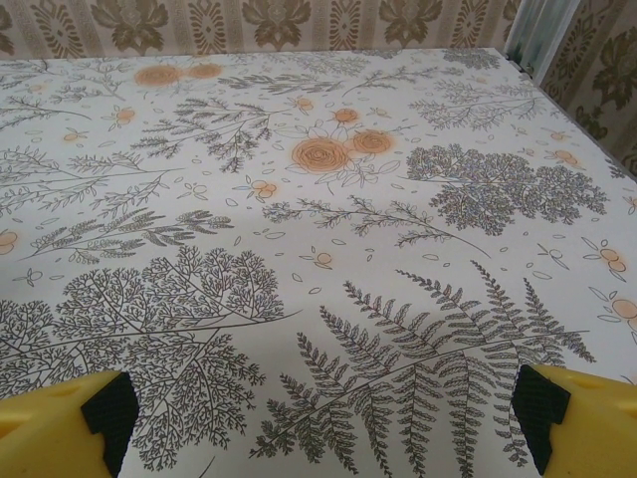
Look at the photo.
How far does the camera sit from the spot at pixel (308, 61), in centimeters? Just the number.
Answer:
37.2
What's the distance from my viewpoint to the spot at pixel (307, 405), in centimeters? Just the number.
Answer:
15.9
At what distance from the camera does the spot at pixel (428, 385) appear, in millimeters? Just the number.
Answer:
166
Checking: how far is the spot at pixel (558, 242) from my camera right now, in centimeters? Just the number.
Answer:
22.6
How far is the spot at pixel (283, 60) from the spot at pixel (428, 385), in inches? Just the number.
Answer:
12.7
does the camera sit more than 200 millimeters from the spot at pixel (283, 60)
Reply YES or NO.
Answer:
YES.
